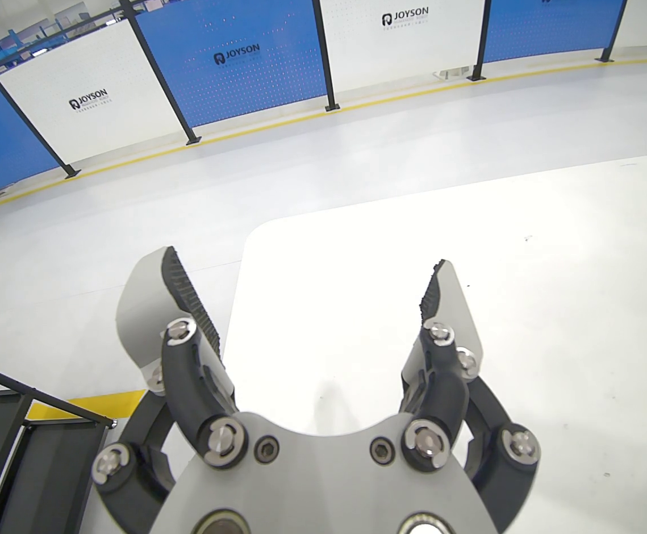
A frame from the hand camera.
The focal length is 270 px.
Checking: how far is pixel (x=168, y=146) from my camera right now? [m] Round it.
Answer: 2.6 m
Can you tell how far pixel (x=53, y=238) is from the camera? [m] Round it.
Answer: 1.9 m
Guess how far pixel (x=177, y=240) is from the lens. [m] Round it.
Answer: 1.6 m
How much distance separates the camera from pixel (x=434, y=225)? [m] Round it.
Answer: 0.4 m
